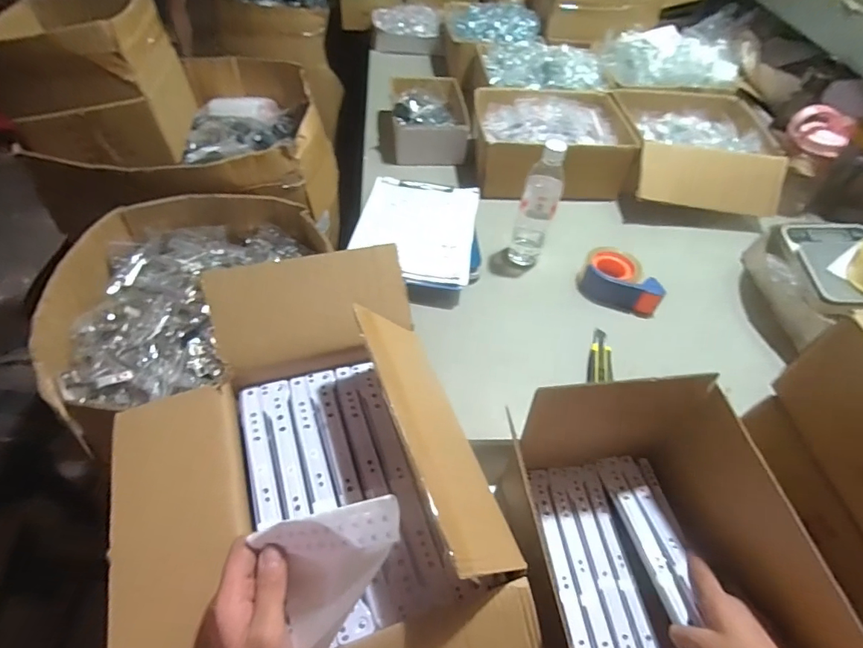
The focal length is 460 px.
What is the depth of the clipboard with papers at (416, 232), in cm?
88.4
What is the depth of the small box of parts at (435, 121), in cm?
112.3
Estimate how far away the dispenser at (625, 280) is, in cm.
85.0
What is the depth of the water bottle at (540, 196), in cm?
83.2
